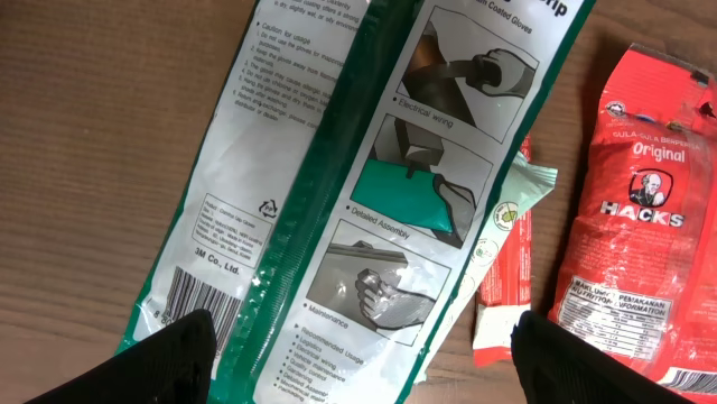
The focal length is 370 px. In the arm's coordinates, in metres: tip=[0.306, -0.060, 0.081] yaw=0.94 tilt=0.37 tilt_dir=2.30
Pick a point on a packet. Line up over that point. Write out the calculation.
Packet: at (315, 198)
Where the gripper would land: (347, 268)
Error right in the image: about -0.014 m
Error up in the image: about 0.029 m
Image right, in the arm's axes = (cos(yaw), sin(yaw)) = (cos(0.94), sin(0.94)) = (0.590, 0.808)
Image up, in the arm's axes = (-sin(yaw), cos(yaw)) = (-0.808, 0.590)
Move = error right * image right + error up * image up = -0.014 * (0.590, 0.808) + 0.029 * (-0.808, 0.590) = (-0.032, 0.006) m
Goal = tip + move = (0.306, -0.060) + (-0.032, 0.006) = (0.274, -0.054) m
Length of the move = sqrt((-0.032)^2 + 0.006^2) = 0.033 m
Lined up before the move (within 0.02 m)? 0.033 >= 0.02, so no
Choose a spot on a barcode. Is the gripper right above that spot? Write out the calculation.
Barcode: at (193, 295)
Where the gripper would land: (347, 268)
Error right in the image: about -0.071 m
Error up in the image: about -0.017 m
Image right, in the arm's axes = (cos(yaw), sin(yaw)) = (cos(0.94), sin(0.94)) = (0.590, 0.808)
Image up, in the arm's axes = (-sin(yaw), cos(yaw)) = (-0.808, 0.590)
Move = error right * image right + error up * image up = -0.071 * (0.590, 0.808) + (-0.017) * (-0.808, 0.590) = (-0.028, -0.067) m
Goal = tip + move = (0.306, -0.060) + (-0.028, -0.067) = (0.278, -0.127) m
Length of the move = sqrt((-0.028)^2 + (-0.067)^2) = 0.073 m
Lined up (within 0.02 m)? 0.073 >= 0.02, so no
